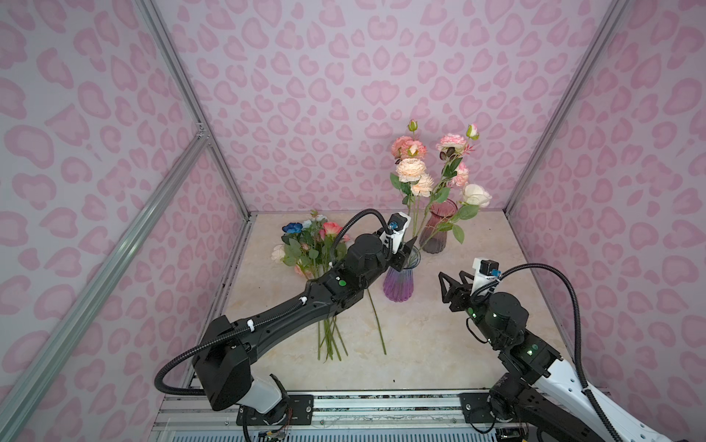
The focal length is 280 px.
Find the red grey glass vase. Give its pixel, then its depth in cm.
(432, 240), 104.0 cm
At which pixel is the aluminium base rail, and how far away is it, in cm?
(350, 410), 76.2 cm
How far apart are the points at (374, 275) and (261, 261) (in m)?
0.627
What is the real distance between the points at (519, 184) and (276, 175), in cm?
100.5
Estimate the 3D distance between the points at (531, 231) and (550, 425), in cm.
74.7
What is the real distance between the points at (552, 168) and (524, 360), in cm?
76.9
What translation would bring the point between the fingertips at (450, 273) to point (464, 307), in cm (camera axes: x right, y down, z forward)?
0.7, 7.0, -8.2
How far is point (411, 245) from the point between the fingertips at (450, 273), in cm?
16.9
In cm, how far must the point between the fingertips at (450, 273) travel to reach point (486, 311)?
17.8
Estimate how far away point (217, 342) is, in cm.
40.5
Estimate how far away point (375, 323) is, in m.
0.906
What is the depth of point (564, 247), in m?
0.946
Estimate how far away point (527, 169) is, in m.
1.088
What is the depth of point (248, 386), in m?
0.461
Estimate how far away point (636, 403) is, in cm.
70.2
